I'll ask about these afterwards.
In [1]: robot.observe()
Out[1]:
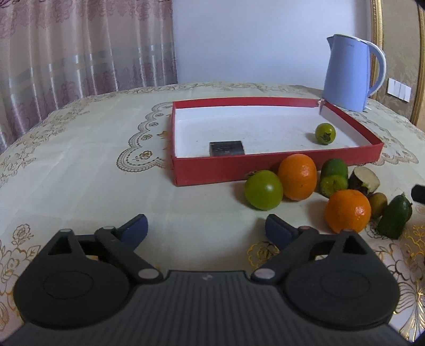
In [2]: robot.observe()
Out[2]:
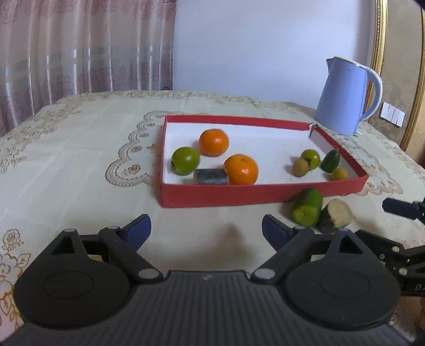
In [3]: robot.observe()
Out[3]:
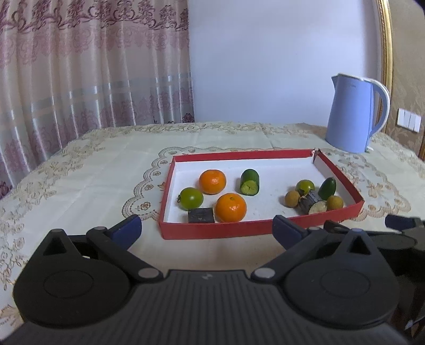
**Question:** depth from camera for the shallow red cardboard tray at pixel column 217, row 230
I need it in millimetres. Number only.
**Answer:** 233

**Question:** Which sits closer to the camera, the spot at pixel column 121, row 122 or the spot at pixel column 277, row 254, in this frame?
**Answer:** spot at pixel column 277, row 254

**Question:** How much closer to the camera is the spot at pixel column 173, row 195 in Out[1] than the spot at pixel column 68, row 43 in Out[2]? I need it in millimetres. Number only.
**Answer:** 355

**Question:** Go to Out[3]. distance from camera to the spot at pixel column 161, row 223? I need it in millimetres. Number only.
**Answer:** 229

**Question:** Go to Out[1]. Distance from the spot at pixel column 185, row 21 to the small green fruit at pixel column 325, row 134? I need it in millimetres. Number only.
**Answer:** 1215

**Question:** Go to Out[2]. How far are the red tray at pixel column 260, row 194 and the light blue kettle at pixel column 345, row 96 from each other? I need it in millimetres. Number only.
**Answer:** 481

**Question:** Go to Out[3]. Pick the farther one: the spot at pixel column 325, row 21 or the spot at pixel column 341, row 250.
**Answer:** spot at pixel column 325, row 21

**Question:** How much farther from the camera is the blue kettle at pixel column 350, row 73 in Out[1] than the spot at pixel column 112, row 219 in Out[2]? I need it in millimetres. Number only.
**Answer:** 226

